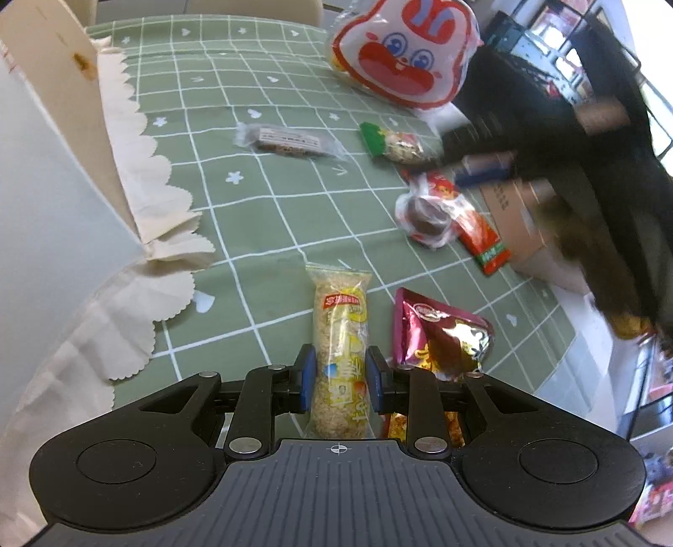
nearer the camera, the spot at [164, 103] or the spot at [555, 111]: the spot at [555, 111]
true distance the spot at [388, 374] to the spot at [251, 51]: 49.3 centimetres
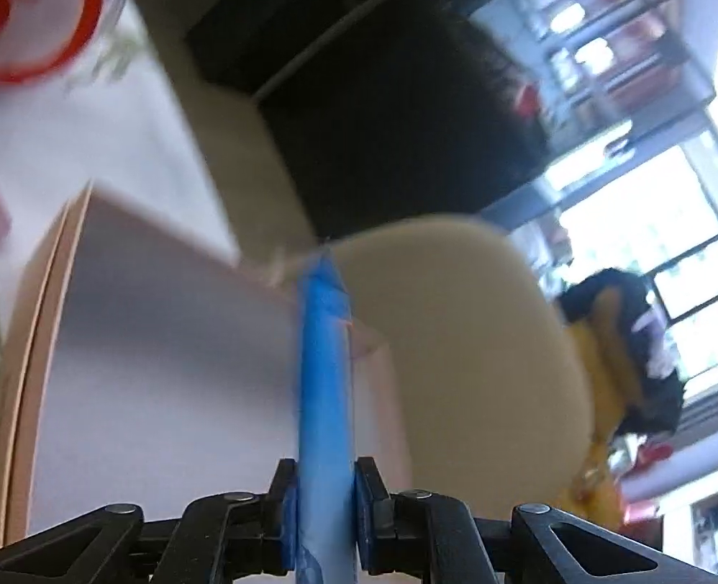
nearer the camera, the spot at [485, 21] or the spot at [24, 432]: the spot at [24, 432]
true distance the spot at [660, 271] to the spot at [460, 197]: 275.3 centimetres
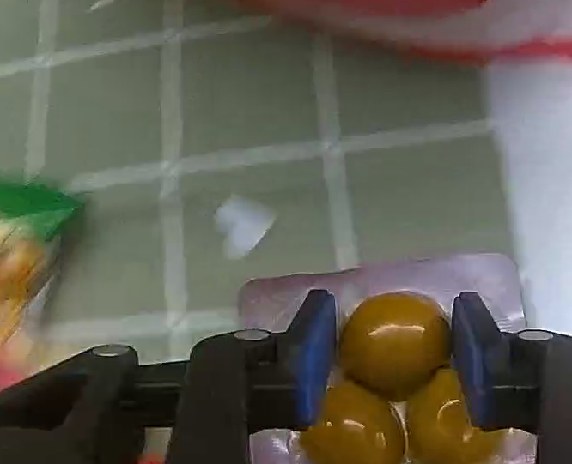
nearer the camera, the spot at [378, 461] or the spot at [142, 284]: the spot at [378, 461]
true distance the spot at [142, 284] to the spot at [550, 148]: 12.9 centimetres
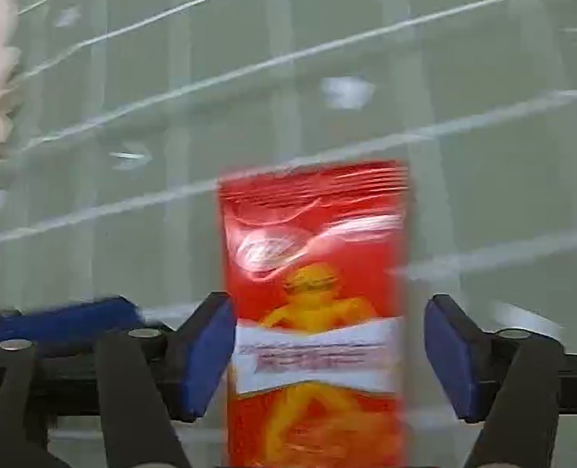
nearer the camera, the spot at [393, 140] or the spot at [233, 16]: the spot at [393, 140]
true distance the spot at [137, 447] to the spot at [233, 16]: 21.9 centimetres
